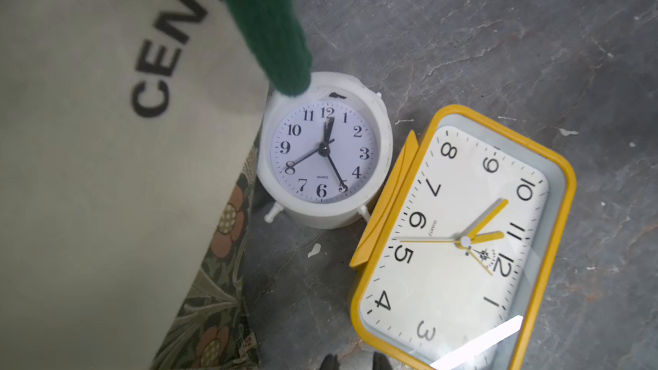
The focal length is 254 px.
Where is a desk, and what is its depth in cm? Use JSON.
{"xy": [585, 88], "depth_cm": 21.5}
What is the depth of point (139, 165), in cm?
7.0
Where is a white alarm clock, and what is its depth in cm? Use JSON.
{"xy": [324, 150], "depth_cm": 16.0}
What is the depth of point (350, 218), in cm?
16.5
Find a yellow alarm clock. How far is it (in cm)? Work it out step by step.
Position in the image: (459, 256)
Endpoints: (413, 368), (530, 140)
Span in the image = sqrt((530 - 413)^2 + (368 - 140)^2) = 256 px
True span: about 14.5 cm
Distance = focal length * true span / span in the image = 254 * 14.5 / 256 = 14.4 cm
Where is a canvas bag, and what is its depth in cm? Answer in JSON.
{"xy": [94, 186], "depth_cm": 6.2}
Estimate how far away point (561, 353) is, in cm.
17.9
